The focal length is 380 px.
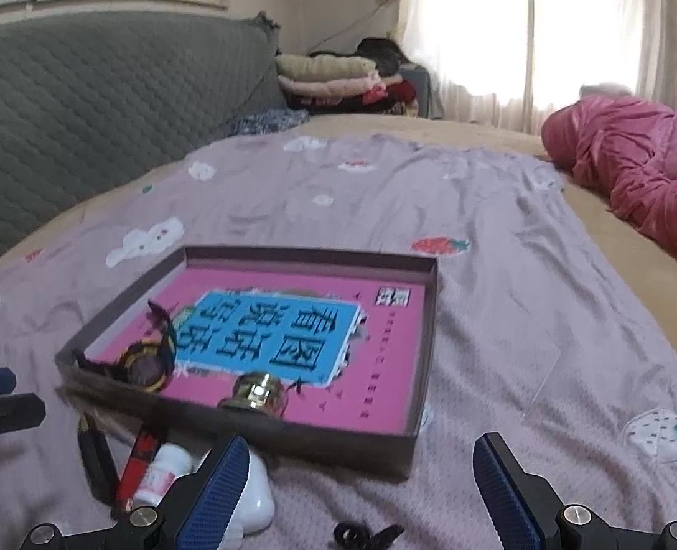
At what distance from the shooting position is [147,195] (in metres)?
0.696

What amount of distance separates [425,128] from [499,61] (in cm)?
153.5

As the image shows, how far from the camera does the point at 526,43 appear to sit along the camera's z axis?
2.100 meters

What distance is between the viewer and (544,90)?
7.344 feet

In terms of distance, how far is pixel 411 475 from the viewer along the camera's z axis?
201 mm

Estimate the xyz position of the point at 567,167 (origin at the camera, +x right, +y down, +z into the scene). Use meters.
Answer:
(0.615, -0.320, 0.895)

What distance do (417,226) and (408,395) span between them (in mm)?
331

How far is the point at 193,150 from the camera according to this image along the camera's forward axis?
4.084 feet

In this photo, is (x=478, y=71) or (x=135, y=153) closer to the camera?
(x=135, y=153)

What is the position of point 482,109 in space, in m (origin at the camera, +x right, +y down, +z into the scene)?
(1.018, -1.258, 2.508)

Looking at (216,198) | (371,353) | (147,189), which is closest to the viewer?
(371,353)

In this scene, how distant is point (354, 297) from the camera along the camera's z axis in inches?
14.61

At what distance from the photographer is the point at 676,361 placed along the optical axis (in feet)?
0.860

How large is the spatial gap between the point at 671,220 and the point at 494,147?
2.313 feet

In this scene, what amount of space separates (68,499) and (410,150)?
95.6cm

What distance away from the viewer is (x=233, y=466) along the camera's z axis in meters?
0.096

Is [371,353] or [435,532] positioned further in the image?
[371,353]
